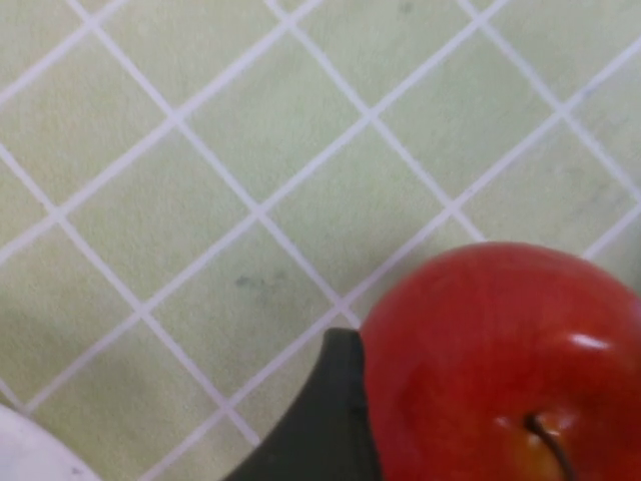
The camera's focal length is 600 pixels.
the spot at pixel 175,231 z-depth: 19.9 cm
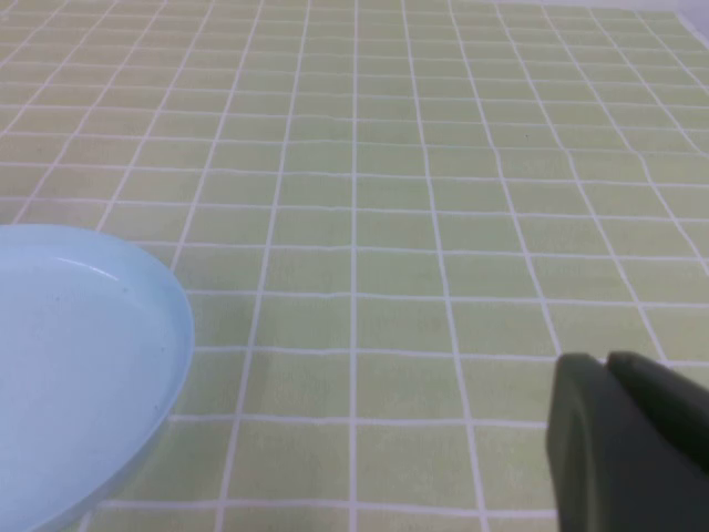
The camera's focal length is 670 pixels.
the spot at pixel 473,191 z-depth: 48.2 cm
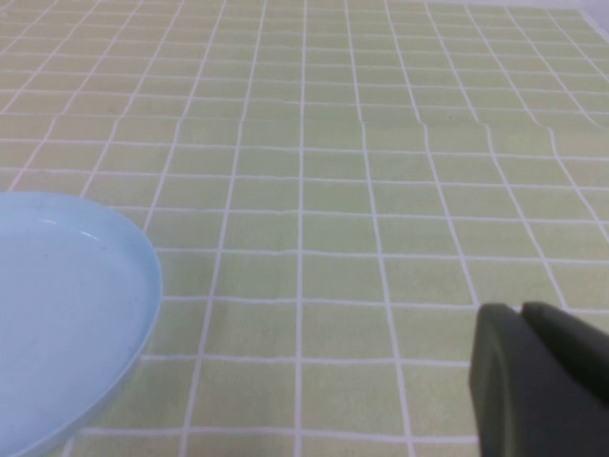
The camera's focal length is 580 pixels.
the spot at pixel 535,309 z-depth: 11.2 cm
